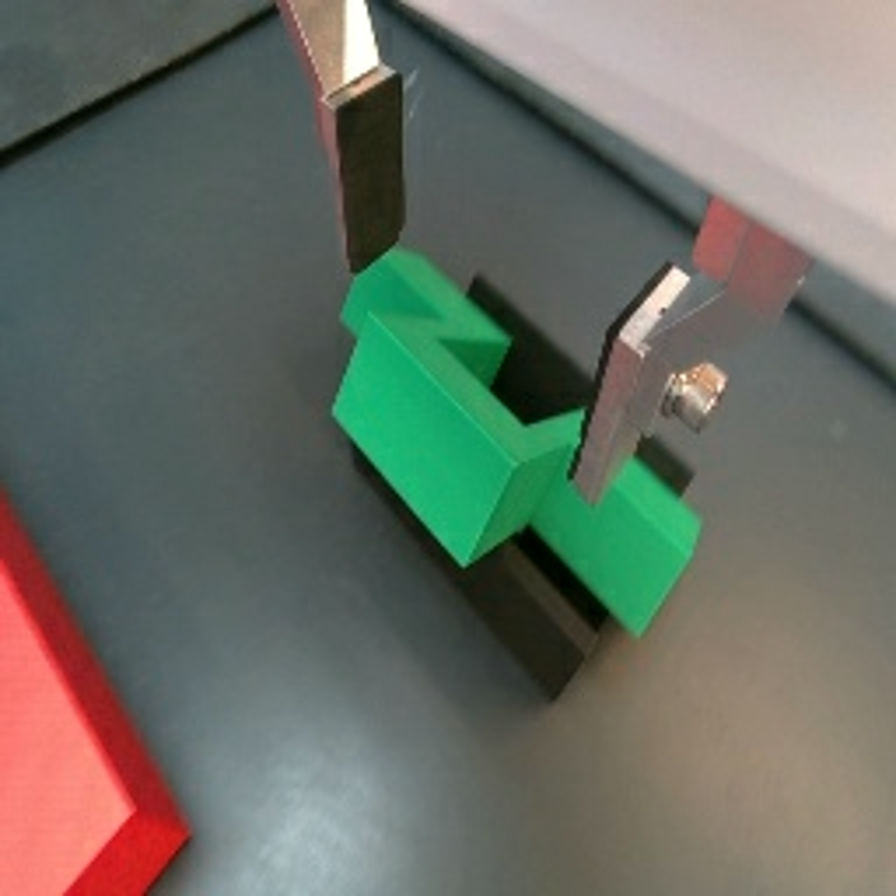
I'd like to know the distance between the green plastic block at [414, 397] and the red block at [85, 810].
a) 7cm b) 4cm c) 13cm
c
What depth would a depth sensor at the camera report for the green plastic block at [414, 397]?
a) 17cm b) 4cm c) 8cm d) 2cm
a
